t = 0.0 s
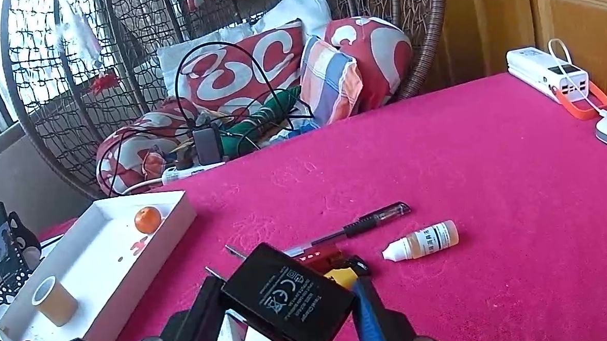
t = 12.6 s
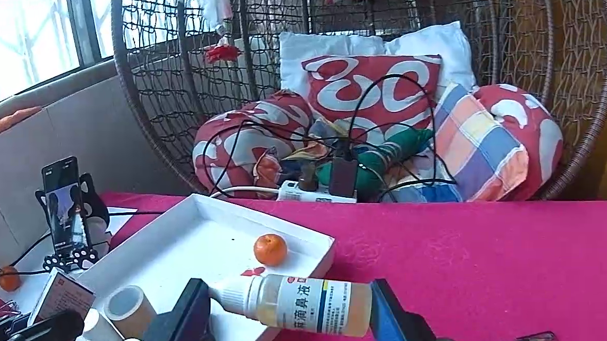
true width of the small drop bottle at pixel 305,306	2 centimeters
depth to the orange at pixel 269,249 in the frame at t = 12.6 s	37 centimeters
